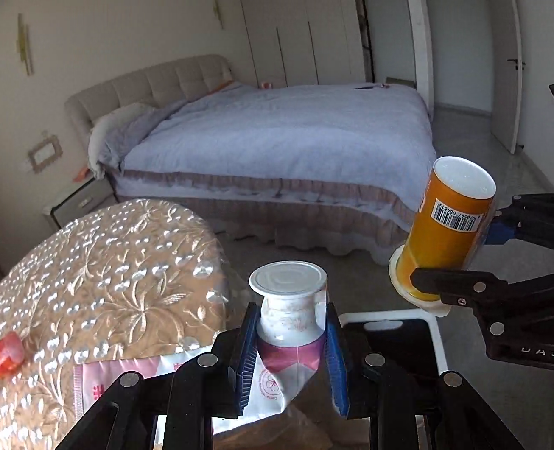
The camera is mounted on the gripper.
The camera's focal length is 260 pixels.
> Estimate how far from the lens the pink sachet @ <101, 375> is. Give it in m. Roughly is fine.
roughly 0.18 m
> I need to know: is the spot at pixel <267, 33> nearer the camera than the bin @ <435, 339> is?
no
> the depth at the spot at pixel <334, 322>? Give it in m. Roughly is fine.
roughly 0.09 m
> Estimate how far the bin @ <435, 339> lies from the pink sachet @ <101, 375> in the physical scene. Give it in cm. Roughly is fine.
roughly 51 cm
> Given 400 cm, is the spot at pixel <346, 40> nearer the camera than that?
yes
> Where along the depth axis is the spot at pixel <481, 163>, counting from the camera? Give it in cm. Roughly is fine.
roughly 149 cm
